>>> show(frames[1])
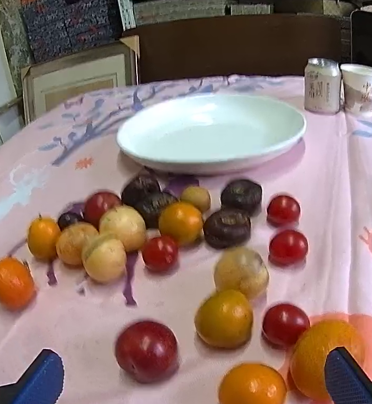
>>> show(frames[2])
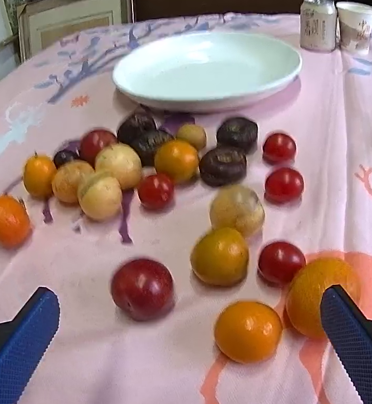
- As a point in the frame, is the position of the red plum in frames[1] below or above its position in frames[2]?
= below
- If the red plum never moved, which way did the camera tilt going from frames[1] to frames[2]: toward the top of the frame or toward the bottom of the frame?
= toward the bottom of the frame
